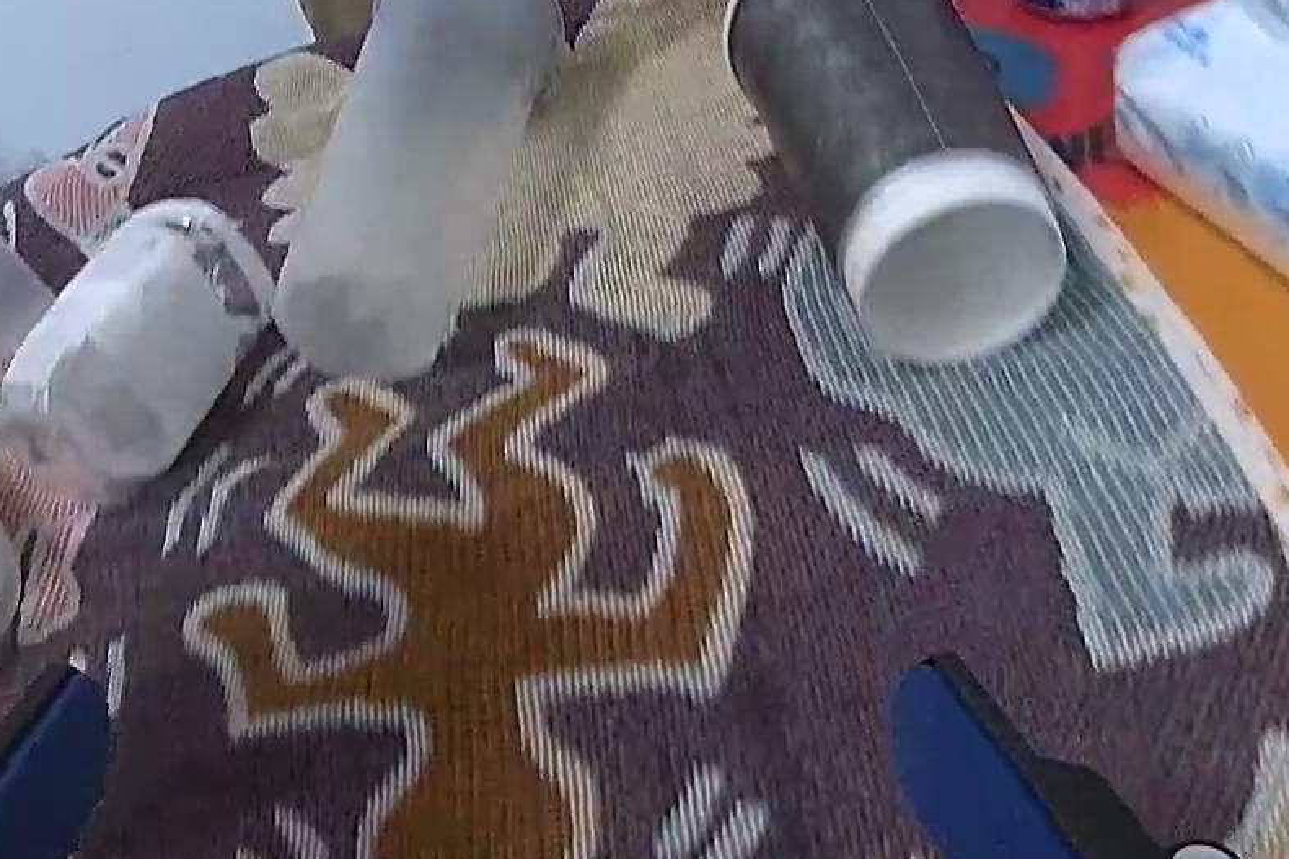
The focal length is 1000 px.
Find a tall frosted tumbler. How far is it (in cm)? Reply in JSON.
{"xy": [409, 160], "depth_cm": 35.7}
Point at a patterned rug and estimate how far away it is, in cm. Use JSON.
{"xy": [499, 731], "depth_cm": 23.3}
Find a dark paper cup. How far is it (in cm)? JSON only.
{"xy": [890, 127], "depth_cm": 24.7}
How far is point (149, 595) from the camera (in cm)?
30.6
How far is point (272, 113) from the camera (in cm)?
50.2
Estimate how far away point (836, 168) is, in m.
0.26
